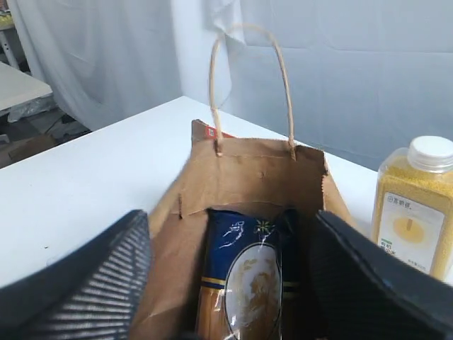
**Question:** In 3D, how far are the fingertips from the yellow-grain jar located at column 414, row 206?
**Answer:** Around 12.3 inches

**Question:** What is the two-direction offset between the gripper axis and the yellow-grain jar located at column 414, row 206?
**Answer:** 7.7 inches to the right, then 4.0 inches down

